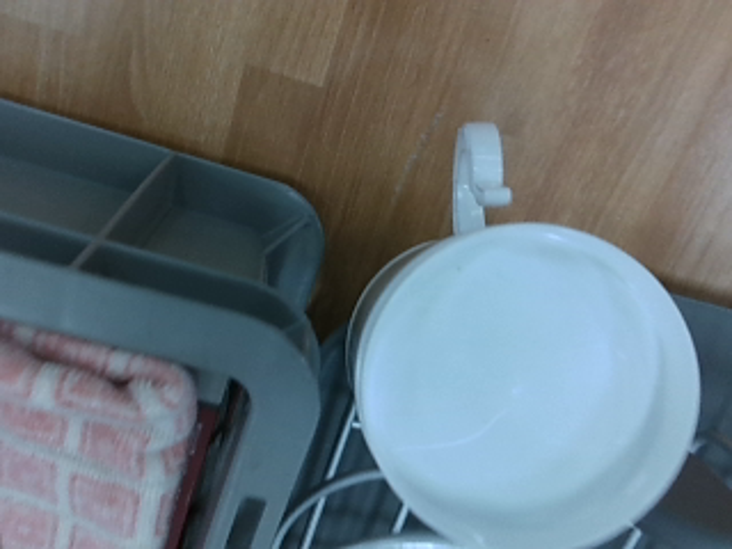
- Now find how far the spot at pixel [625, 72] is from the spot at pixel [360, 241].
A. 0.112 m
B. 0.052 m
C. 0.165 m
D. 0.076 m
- A
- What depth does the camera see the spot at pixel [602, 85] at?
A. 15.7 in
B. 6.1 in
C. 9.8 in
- C
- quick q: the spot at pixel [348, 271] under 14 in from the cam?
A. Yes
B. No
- A
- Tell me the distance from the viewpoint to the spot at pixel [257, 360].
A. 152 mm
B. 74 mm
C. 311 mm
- A
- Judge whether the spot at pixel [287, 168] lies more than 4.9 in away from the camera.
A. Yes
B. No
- A
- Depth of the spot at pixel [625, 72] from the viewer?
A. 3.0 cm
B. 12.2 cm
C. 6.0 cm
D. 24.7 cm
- D
